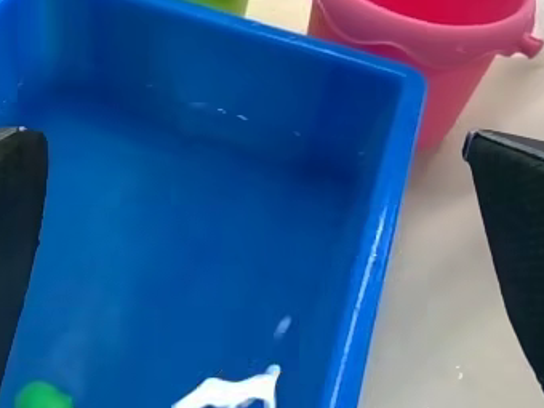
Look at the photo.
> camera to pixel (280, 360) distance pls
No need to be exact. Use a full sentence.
Pixel (280, 360) appears at a camera distance of 25 centimetres.
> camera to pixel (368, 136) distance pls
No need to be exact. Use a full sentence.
Pixel (368, 136) appears at a camera distance of 30 centimetres.
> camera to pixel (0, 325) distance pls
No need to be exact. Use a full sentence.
Pixel (0, 325) appears at a camera distance of 7 centimetres.
